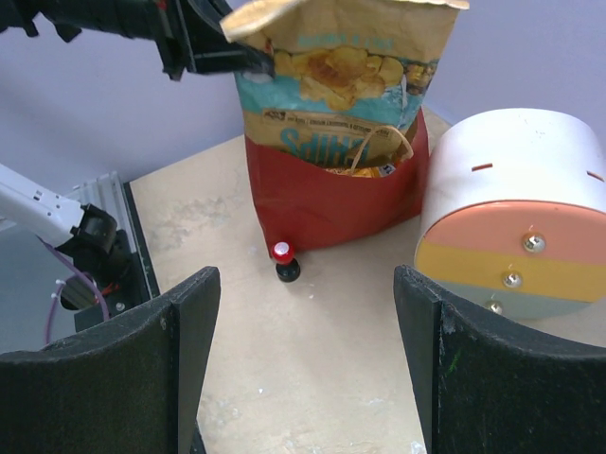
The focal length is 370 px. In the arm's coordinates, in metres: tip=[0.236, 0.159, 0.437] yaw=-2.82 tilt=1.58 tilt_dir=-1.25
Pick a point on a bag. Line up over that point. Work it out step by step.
Bag: pixel (310, 207)
Going straight down, the gripper lands at: (351, 451)
Error right in the image ≈ -0.033 m
Error up in the image ≈ 0.279 m
Image right, in the arm's axes = (cos(yaw), sin(yaw)) = (cos(-2.82), sin(-2.82)) = (-0.949, -0.316)
Image up, in the arm's axes = (-sin(yaw), cos(yaw)) = (0.316, -0.949)
Move = error right × image right + error up × image up = -0.033 × (-0.949, -0.316) + 0.279 × (0.316, -0.949) = (0.119, -0.254) m
Target = tip + move = (0.236, 0.159) + (0.119, -0.254) = (0.355, -0.095) m
Distance to move = √(0.119² + (-0.254)²) = 0.280 m
Lined up already (within 0.02 m)? 0.280 ≥ 0.02, so no
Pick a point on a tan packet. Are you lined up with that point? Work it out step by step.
Tan packet: pixel (356, 61)
Going straight down, the gripper lands at: (351, 451)
Error right in the image ≈ 0.041 m
Error up in the image ≈ 0.284 m
Image right, in the arm's axes = (cos(yaw), sin(yaw)) = (cos(-2.82), sin(-2.82)) = (-0.949, -0.316)
Image up, in the arm's axes = (-sin(yaw), cos(yaw)) = (0.316, -0.949)
Move = error right × image right + error up × image up = 0.041 × (-0.949, -0.316) + 0.284 × (0.316, -0.949) = (0.051, -0.282) m
Target = tip + move = (0.236, 0.159) + (0.051, -0.282) = (0.287, -0.123) m
Distance to move = √(0.051² + (-0.282)²) = 0.287 m
Lined up (within 0.02 m)? 0.287 ≥ 0.02, so no
